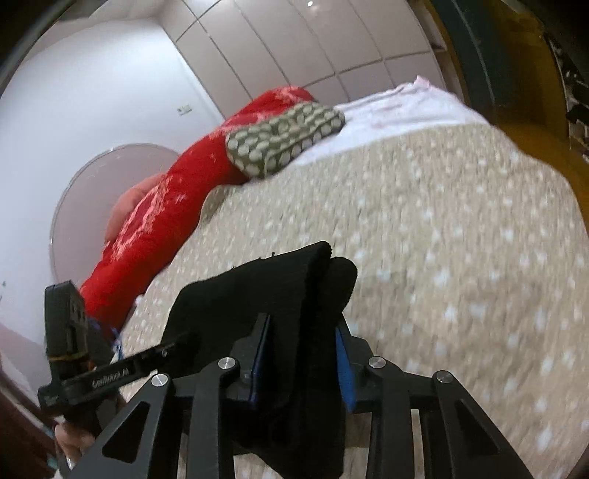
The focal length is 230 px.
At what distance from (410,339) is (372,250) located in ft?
0.382

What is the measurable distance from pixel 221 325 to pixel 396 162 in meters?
0.365

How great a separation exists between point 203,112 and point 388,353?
2484mm

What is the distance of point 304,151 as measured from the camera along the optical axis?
644 mm

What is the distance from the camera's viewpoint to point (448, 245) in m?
0.188

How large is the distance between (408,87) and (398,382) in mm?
1206

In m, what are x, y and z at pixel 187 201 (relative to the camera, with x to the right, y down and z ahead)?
(-0.312, -0.172, 0.585)

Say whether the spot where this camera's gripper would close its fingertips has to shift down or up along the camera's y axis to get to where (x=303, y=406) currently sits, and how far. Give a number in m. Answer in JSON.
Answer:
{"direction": "down", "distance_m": 0.027}

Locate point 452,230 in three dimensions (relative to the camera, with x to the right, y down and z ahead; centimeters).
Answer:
(16.4, -3.3, 19.6)

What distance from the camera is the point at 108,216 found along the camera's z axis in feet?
3.631

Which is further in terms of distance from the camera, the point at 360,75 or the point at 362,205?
the point at 360,75

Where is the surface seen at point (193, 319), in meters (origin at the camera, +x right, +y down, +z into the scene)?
(-0.096, 0.055, 0.193)

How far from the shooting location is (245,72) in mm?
1553

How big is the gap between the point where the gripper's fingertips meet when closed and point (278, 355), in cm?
2.7

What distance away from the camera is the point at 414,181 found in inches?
11.07

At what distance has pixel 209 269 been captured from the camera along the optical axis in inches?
15.93

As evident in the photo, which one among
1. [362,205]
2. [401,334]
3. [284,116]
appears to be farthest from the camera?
[284,116]

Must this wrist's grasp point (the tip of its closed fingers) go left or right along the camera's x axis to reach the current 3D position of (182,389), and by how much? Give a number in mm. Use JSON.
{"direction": "left", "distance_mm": 42}

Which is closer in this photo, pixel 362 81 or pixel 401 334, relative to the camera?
pixel 401 334

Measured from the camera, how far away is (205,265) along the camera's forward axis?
1.399ft

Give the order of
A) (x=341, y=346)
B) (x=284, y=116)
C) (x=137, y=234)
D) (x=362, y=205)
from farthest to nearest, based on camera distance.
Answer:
(x=284, y=116)
(x=137, y=234)
(x=362, y=205)
(x=341, y=346)

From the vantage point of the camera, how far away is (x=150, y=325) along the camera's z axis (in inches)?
14.50

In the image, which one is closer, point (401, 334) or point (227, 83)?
point (401, 334)

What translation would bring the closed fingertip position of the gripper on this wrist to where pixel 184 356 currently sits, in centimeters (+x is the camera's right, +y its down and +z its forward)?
(-9.7, 4.6, 3.9)

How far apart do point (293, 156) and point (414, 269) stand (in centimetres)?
54.8

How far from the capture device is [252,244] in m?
0.379

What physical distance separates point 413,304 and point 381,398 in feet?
0.445
